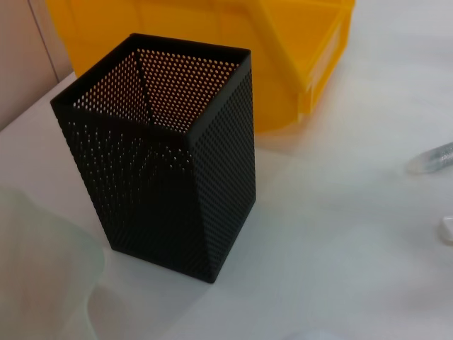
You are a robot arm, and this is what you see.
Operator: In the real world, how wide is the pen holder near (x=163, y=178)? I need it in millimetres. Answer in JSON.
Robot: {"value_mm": 101}
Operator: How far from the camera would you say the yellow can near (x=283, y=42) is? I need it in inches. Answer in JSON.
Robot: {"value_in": 10.4}
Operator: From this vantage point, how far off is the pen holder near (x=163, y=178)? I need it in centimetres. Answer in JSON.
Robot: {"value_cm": 19.7}
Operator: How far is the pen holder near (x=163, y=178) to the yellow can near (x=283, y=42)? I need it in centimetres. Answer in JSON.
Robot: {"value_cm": 12.4}
